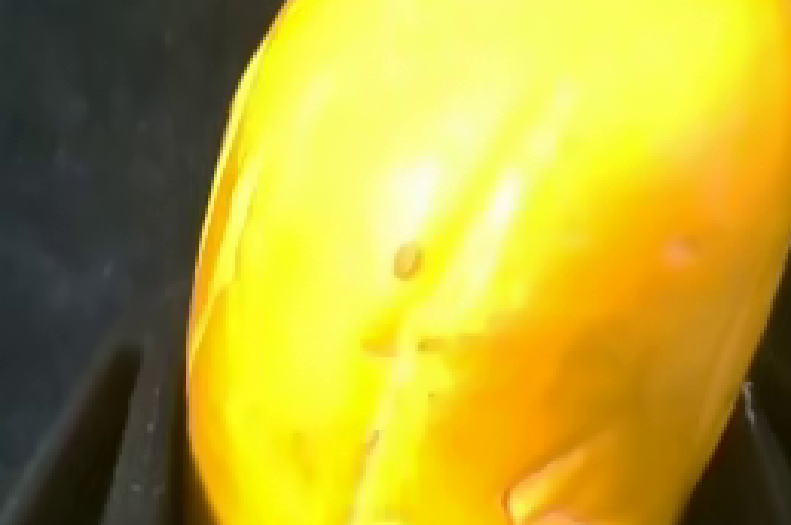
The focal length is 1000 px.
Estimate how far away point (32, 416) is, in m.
0.132
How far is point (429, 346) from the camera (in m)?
0.088
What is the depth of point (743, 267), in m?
0.092
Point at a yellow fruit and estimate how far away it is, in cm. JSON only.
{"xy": [532, 99], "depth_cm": 8.3}
